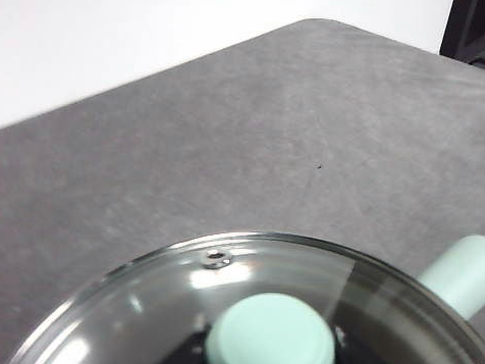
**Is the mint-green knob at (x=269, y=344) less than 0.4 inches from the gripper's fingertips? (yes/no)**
No

